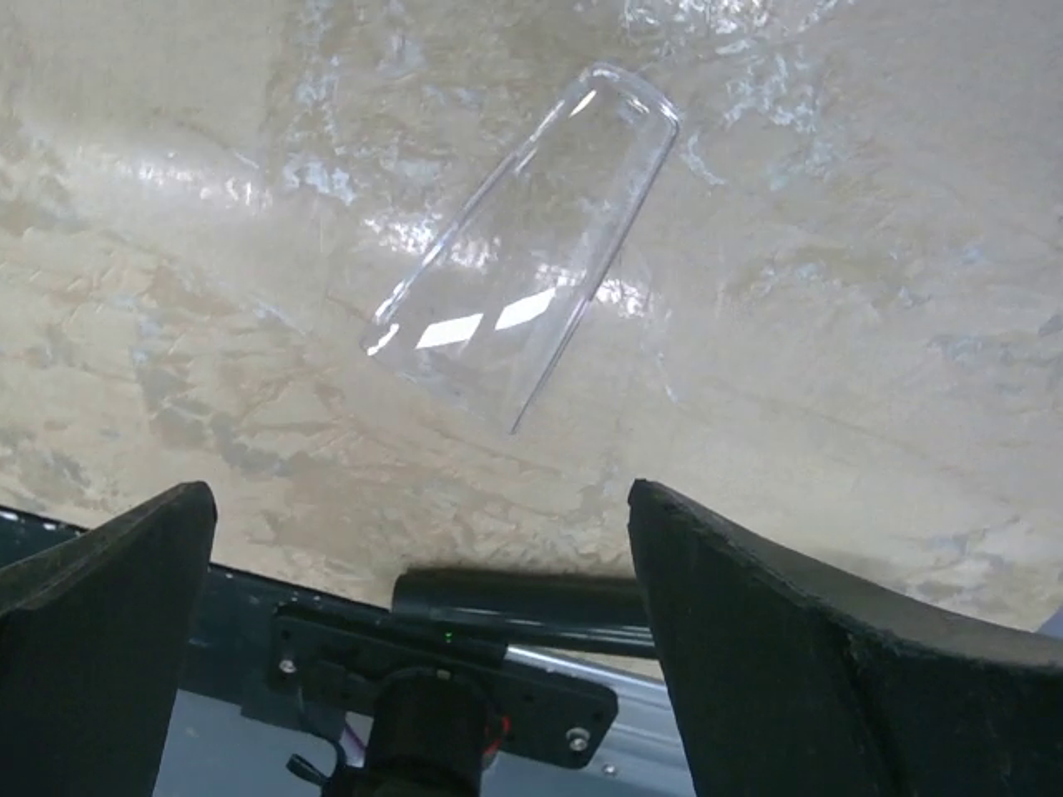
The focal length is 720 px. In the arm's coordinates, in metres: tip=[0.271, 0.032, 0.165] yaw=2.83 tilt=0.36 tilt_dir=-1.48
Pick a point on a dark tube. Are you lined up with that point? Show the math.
Dark tube: at (570, 613)
Where the gripper would land: (477, 287)
Offset right in the image ~ 0.051 m
Offset up in the image ~ -0.156 m
Image right, in the arm's axes = (cos(yaw), sin(yaw)) = (cos(2.83), sin(2.83)) = (-0.952, 0.307)
Image up, in the arm's axes = (-sin(yaw), cos(yaw)) = (-0.307, -0.952)
Move = offset right * image right + offset up * image up = 0.051 * (-0.952, 0.307) + (-0.156) * (-0.307, -0.952) = (-0.001, 0.164) m
New position = tip + move = (0.271, 0.032) + (-0.001, 0.164) = (0.270, 0.196) m
Length of the move = sqrt((-0.001)**2 + 0.164**2) = 0.164 m
Lined up (within 0.02 m)? 0.164 >= 0.02, so no
